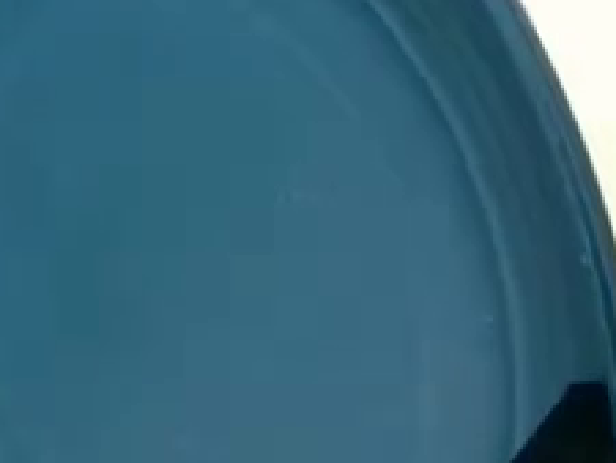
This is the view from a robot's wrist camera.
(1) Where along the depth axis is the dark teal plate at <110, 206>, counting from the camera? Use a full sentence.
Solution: The picture puts the dark teal plate at <110, 206> at a depth of 14.4 cm.
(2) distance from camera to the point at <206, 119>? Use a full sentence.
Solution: In camera coordinates, the point at <206, 119> has a depth of 13.1 cm.
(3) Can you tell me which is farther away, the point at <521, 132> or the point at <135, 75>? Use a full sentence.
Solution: Given the point at <521, 132> and the point at <135, 75>, the farther one from the lens is the point at <135, 75>.
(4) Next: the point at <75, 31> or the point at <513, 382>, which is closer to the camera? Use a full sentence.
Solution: The point at <75, 31> and the point at <513, 382> differ in depth, and the closer of them is the point at <513, 382>.
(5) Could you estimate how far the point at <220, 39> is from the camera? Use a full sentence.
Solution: The point at <220, 39> has a depth from the camera of 12.8 cm.
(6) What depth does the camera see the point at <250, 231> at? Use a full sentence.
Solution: The range from the camera to the point at <250, 231> is 13.1 cm.
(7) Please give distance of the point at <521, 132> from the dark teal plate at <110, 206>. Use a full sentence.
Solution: The distance separating the point at <521, 132> and the dark teal plate at <110, 206> is roughly 6.7 cm.
